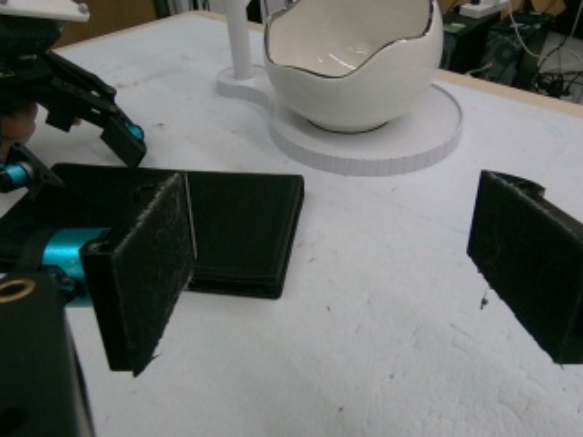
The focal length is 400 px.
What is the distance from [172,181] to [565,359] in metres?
0.096

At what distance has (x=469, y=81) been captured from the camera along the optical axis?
1.471 ft

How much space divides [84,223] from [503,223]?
0.233 meters

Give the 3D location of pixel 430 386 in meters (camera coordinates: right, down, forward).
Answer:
(0.062, 0.075, 0.174)

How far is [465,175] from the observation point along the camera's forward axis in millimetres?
287

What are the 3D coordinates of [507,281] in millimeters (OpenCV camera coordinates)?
(53, 15, 96)

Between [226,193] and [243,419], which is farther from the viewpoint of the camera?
[226,193]

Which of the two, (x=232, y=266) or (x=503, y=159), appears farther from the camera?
(x=503, y=159)

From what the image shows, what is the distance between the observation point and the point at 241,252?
0.715ft

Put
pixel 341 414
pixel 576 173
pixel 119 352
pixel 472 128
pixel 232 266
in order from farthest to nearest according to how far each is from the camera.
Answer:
pixel 472 128, pixel 576 173, pixel 232 266, pixel 341 414, pixel 119 352

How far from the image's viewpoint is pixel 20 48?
0.262m

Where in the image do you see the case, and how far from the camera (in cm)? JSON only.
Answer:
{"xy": [228, 223], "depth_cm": 23.5}

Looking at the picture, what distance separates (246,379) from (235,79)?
320 millimetres

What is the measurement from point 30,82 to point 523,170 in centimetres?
35.9

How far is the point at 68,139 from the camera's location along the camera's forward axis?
0.364 meters

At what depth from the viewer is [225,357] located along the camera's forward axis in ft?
0.629

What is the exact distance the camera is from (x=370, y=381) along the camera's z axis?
7.01 inches

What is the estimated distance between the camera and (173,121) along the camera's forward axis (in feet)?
1.241
